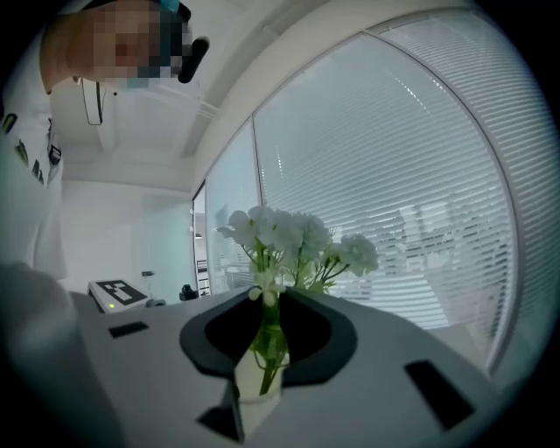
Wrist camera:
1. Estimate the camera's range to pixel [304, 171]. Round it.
~2ft
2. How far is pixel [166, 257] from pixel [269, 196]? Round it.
~8ft
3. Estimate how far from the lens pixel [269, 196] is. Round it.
~3ft
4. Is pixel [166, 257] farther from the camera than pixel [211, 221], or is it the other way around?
pixel [166, 257]
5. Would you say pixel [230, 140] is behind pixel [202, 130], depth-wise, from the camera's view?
no
